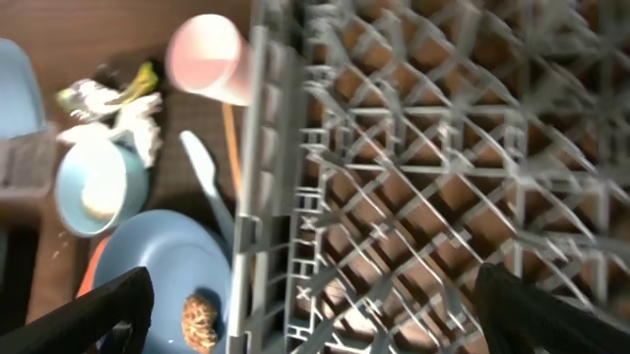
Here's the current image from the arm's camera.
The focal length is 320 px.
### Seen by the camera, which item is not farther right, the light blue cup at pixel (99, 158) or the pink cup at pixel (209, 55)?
the light blue cup

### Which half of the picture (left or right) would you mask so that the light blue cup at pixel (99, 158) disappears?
left

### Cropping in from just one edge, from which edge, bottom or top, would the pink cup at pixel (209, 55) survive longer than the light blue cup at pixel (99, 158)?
bottom

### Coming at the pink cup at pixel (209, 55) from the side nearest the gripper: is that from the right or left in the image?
right

